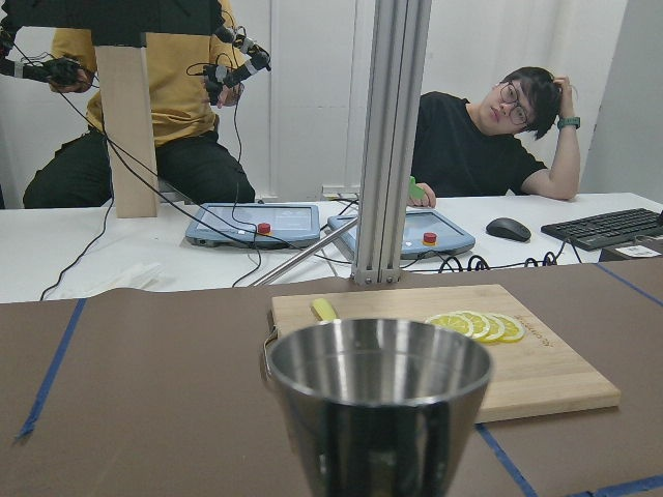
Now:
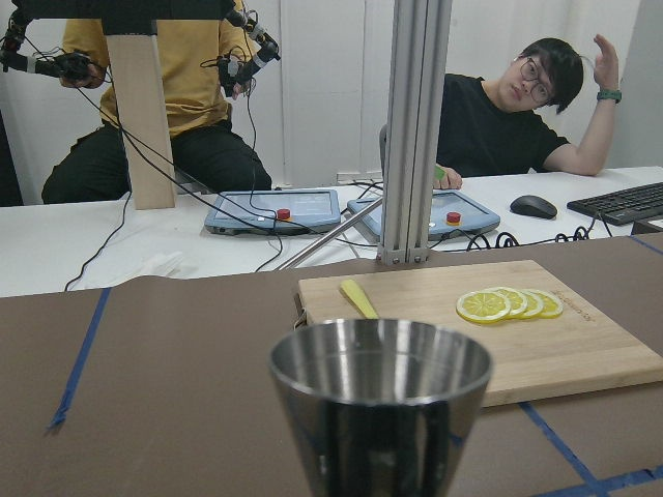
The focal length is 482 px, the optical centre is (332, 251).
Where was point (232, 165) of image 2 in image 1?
[216, 176]
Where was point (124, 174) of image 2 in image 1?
[108, 181]
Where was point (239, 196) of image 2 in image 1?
[222, 208]
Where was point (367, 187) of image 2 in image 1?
[348, 204]
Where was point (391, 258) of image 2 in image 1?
[363, 278]
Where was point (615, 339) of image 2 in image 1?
[570, 364]
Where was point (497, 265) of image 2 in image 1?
[465, 288]
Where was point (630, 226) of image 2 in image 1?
[598, 252]
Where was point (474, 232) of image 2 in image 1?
[449, 252]
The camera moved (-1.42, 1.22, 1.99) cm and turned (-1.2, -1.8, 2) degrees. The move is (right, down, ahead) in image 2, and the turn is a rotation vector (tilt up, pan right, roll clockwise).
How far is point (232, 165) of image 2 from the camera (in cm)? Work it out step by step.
Same point in image 1: (216, 176)
Lens distortion: small
Corrected for the turn = (216, 176) rotated by (1.2, 1.8, -2) degrees = (229, 170)
Shift in y = 170 - 165 = 5 px, too small to triangulate
Depth ≈ 140.7 cm
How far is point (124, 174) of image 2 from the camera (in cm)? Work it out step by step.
Same point in image 1: (108, 181)
Lens distortion: small
Corrected for the turn = (108, 181) rotated by (1.2, 1.8, -2) degrees = (123, 179)
Shift in y = 179 - 174 = 5 px, too small to triangulate
Depth ≈ 137.3 cm
